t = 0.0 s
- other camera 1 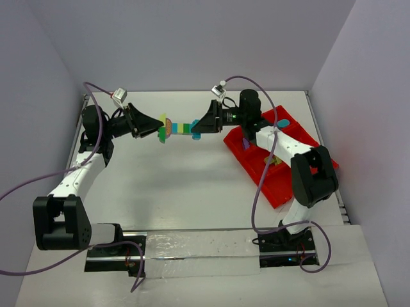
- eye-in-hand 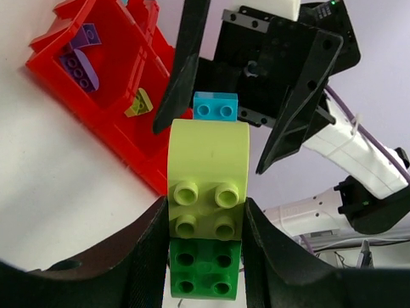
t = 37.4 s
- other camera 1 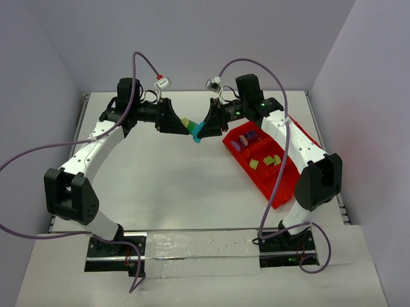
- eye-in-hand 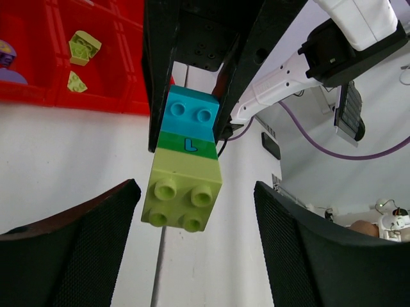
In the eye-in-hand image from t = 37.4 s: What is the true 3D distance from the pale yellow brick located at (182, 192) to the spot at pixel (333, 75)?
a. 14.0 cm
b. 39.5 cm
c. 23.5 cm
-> b
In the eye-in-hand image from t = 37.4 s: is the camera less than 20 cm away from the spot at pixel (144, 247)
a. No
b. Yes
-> a
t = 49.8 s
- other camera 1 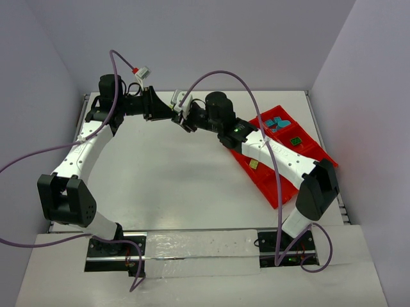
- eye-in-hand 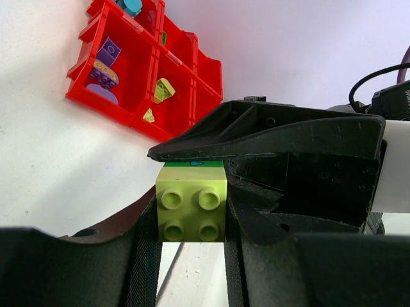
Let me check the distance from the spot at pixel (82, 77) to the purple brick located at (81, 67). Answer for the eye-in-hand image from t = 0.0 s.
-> 1.5 cm.
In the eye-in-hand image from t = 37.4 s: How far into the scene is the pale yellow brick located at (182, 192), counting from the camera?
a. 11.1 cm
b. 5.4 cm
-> a
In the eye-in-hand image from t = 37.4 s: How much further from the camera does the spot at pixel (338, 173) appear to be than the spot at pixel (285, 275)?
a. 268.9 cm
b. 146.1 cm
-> b
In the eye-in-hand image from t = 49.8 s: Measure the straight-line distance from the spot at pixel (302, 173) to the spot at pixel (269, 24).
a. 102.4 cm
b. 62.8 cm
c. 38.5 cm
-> b
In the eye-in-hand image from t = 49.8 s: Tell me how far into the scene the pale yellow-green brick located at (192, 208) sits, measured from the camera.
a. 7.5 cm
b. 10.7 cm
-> b
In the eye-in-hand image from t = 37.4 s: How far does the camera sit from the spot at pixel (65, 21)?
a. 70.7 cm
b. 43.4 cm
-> b
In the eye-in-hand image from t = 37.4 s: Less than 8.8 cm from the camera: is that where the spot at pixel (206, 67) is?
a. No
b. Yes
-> a
